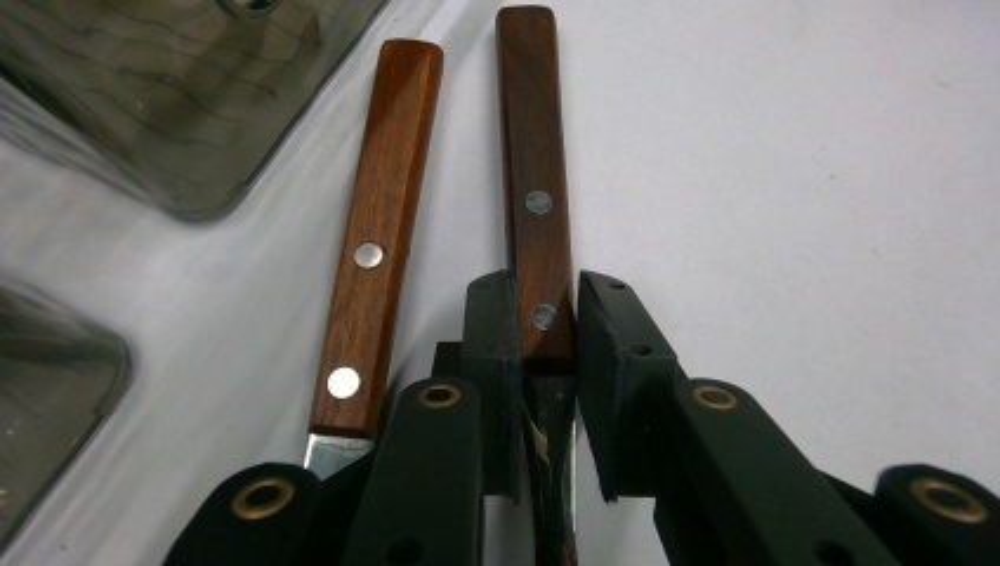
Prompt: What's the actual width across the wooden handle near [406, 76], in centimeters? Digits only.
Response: 1.4

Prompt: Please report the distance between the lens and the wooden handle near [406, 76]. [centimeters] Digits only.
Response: 12.6

